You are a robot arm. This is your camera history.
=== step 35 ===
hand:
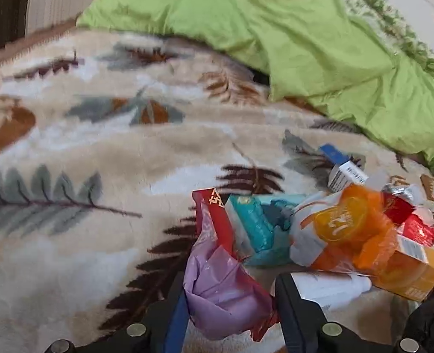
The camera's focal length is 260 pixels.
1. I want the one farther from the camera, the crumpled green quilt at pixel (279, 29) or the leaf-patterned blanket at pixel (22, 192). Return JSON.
{"result": "crumpled green quilt"}
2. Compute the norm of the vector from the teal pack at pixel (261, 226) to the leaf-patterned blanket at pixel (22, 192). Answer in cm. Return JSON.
{"result_cm": 17.3}
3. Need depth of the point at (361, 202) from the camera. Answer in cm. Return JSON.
{"result_cm": 12.5}
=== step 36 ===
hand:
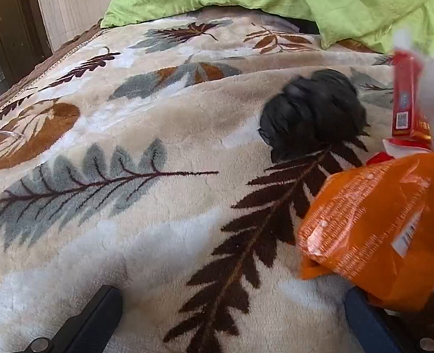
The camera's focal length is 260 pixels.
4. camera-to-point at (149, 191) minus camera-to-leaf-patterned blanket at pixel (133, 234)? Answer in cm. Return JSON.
{"result_cm": 2.2}
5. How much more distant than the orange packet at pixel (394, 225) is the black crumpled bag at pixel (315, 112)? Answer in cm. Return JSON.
{"result_cm": 7.8}
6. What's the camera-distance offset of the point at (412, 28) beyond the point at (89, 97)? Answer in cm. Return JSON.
{"result_cm": 11.1}
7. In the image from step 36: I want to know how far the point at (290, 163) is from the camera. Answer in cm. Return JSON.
{"result_cm": 15.6}
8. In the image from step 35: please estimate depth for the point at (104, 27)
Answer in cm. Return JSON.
{"result_cm": 46.0}
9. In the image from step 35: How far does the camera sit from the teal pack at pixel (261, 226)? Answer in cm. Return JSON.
{"result_cm": 16.9}
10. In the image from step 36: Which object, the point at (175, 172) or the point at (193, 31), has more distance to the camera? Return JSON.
{"result": "point at (193, 31)"}
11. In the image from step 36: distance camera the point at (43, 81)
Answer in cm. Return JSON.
{"result_cm": 33.8}
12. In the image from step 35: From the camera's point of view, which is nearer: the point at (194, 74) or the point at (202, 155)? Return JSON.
{"result": "point at (202, 155)"}
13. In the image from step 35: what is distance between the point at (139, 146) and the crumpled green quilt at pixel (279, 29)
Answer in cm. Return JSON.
{"result_cm": 34.3}
